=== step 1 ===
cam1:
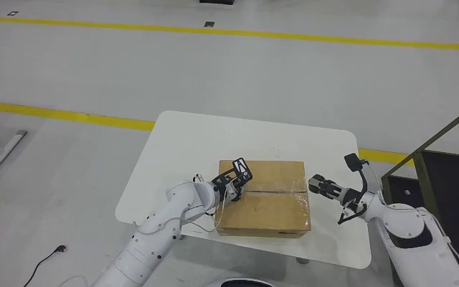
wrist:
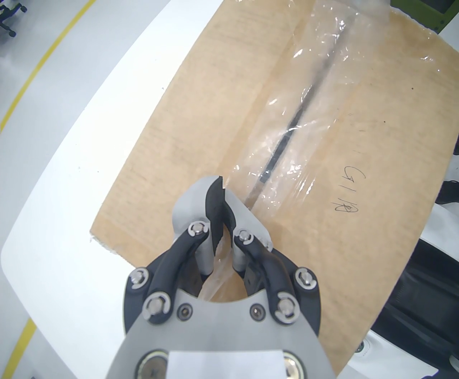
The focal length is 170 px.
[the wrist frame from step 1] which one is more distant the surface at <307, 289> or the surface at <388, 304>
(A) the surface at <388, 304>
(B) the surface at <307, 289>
A
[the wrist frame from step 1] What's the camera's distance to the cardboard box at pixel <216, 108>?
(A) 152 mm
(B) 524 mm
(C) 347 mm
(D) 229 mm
A
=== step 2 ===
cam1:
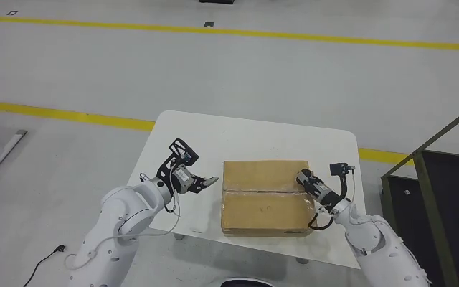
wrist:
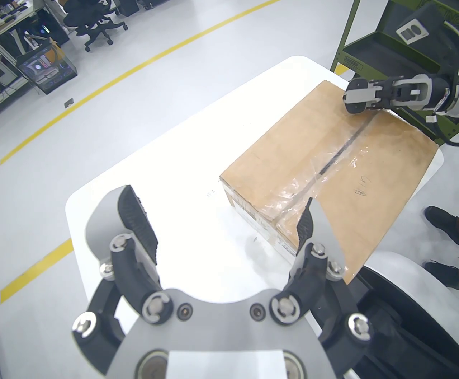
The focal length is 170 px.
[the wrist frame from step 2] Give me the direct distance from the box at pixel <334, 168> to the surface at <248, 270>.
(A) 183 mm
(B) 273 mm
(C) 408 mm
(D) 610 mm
B
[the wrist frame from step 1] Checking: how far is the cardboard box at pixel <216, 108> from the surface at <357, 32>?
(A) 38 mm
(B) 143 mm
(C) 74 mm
B
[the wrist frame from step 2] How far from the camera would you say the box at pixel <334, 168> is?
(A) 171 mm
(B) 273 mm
B
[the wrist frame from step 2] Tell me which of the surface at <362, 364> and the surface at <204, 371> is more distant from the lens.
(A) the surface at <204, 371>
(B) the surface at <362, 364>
B
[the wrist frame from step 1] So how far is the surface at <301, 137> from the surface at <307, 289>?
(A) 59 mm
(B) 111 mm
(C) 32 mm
B
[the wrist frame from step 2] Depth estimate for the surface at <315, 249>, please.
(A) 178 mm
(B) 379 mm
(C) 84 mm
C
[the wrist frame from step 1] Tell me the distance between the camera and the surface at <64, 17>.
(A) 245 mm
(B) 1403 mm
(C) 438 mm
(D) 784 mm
B
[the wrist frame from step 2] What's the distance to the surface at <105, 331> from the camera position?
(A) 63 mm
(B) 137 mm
A
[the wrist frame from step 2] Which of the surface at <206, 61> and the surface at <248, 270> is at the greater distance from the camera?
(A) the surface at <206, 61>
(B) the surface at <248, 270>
A
